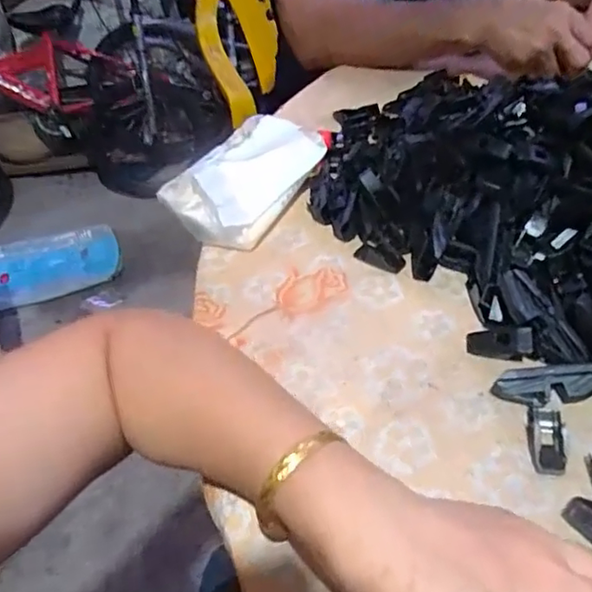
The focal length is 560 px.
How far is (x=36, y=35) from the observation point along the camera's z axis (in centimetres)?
162.0

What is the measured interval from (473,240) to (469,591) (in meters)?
0.258

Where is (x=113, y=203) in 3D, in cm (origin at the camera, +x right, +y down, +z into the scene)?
(-54.8, -28.5, 172.2)

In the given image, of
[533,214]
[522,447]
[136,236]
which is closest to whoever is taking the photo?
[522,447]

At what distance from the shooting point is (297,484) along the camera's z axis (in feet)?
0.836

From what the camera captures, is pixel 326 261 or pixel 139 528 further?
pixel 139 528

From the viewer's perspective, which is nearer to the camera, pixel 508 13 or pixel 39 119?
pixel 508 13

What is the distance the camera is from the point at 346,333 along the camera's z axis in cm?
39.3

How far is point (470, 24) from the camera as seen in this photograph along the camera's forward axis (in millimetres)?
650

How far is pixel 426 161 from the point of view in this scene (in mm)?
459

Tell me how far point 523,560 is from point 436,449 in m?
0.109

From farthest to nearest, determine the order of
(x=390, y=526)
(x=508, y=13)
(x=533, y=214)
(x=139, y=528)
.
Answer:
(x=139, y=528) → (x=508, y=13) → (x=533, y=214) → (x=390, y=526)

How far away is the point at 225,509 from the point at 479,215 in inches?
10.75

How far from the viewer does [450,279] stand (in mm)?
427

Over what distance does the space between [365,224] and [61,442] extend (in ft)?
0.919

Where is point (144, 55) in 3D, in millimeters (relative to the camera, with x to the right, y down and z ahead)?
(-439, -705, 1633)

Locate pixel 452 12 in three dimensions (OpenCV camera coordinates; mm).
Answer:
(192, -346, 656)

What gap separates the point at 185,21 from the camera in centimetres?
183.4

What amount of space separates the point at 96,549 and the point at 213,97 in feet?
4.747

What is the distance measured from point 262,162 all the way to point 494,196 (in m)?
0.197

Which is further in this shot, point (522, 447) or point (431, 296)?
point (431, 296)

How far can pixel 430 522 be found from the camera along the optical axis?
23.9 centimetres

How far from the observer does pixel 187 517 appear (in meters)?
1.100
